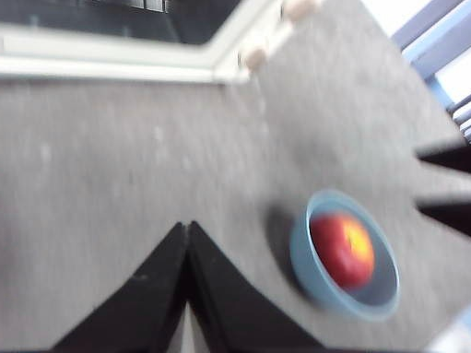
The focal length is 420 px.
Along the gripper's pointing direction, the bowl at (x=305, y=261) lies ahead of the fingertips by 23.1 cm.
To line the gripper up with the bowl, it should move 11.2 cm right and 18.7 cm down.
